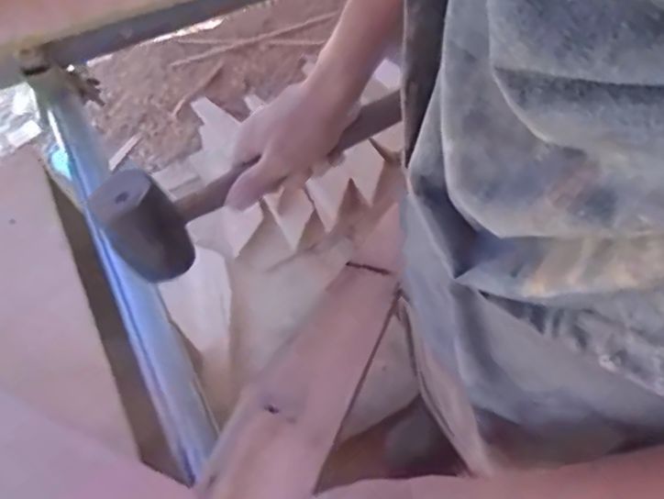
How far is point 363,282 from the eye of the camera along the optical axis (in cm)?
63.5

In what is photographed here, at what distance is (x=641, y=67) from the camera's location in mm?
163

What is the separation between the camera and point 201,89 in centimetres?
171.8

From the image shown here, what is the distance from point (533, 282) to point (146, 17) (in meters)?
0.66

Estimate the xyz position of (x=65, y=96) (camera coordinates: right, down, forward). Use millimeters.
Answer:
(-343, -197, 810)

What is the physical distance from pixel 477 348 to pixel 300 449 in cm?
22.9

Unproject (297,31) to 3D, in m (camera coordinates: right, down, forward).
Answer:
(-0.098, -0.623, 1.799)

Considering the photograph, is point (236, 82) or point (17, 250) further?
point (236, 82)

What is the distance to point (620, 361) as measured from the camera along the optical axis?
257 millimetres

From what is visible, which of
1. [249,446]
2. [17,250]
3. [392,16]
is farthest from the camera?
[17,250]

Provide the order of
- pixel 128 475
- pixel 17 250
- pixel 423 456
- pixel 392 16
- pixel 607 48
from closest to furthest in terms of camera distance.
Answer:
pixel 607 48, pixel 392 16, pixel 128 475, pixel 17 250, pixel 423 456

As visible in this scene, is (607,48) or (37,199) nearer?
(607,48)

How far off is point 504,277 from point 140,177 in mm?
327

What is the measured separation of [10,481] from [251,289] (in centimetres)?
86.7

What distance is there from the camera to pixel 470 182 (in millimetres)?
249

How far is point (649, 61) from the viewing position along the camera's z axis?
16.1cm

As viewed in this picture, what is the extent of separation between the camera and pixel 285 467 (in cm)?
54.6

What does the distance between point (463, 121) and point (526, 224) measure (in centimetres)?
4.6

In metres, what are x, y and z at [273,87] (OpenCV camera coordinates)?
(-0.161, -0.448, 1.741)

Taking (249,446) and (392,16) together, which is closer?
(392,16)

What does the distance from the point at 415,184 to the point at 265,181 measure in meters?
0.25

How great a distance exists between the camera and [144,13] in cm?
75.9

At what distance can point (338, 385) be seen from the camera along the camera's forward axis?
0.59 metres
